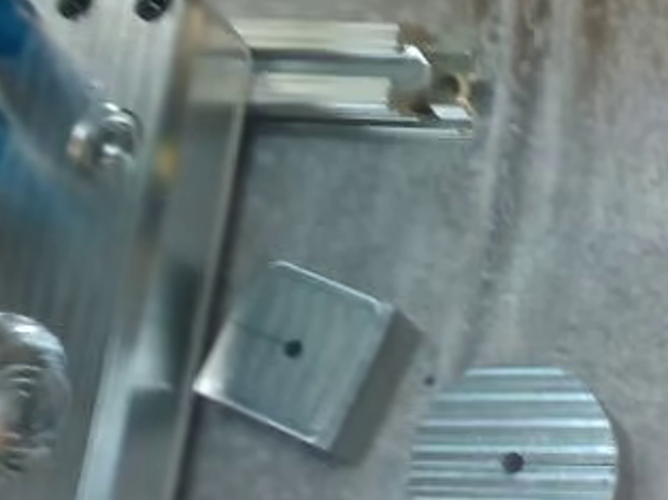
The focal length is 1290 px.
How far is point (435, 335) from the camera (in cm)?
34.1
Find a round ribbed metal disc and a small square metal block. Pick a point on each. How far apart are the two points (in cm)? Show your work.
Round ribbed metal disc: pixel (515, 464), depth ~ 29.8 cm
Small square metal block: pixel (309, 354), depth ~ 31.8 cm
Gap across the image ~ 5.5 cm
Depth gap = 31.8 - 29.8 = 2.0 cm
Total distance = sqrt(gap across the image**2 + depth gap**2) = sqrt(5.5**2 + 2.0**2) = 5.9 cm
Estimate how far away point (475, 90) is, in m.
0.35
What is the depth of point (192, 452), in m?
0.35
